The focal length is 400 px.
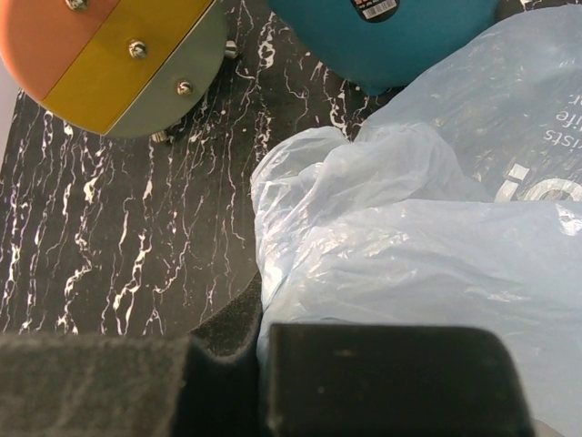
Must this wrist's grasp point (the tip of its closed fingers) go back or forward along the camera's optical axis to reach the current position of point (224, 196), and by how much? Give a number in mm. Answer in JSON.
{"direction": "forward", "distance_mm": 359}

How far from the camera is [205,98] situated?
56.2cm

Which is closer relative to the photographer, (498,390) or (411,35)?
(498,390)

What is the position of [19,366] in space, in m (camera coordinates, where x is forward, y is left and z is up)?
(0.032, 0.022, -0.012)

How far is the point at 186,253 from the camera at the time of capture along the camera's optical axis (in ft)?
1.684

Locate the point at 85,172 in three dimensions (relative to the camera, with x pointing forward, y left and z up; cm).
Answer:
(63.8, 33.0, 7.4)

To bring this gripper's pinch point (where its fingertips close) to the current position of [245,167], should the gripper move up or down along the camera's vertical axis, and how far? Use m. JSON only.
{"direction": "up", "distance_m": 0.084}

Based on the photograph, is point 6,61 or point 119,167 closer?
point 6,61

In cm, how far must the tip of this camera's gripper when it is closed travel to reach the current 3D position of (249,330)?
6.8

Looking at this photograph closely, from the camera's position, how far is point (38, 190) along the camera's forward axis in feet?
2.238

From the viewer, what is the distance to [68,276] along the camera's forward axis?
1.969ft

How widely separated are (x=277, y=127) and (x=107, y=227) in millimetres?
299

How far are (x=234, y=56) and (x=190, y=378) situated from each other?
1.871 feet

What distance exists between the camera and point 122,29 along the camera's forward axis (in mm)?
419

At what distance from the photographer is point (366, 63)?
1.205 feet

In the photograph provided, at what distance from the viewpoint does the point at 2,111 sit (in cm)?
80.6

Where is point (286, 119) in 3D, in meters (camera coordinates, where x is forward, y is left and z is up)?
(0.494, 0.005, 0.123)

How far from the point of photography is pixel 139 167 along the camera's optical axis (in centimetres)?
58.8

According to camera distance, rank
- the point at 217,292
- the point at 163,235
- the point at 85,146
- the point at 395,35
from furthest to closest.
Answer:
1. the point at 85,146
2. the point at 163,235
3. the point at 217,292
4. the point at 395,35

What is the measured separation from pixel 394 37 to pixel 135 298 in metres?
0.443

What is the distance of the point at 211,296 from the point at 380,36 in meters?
0.338

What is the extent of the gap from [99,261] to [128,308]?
0.309ft

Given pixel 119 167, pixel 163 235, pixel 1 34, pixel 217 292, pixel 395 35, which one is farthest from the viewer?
pixel 119 167

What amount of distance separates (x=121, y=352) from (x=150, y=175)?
22.79 inches

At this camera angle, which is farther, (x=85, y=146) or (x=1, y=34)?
(x=85, y=146)

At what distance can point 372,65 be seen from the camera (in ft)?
1.210

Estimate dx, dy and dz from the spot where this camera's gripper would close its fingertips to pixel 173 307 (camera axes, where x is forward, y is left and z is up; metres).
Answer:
(0.354, 0.145, -0.094)
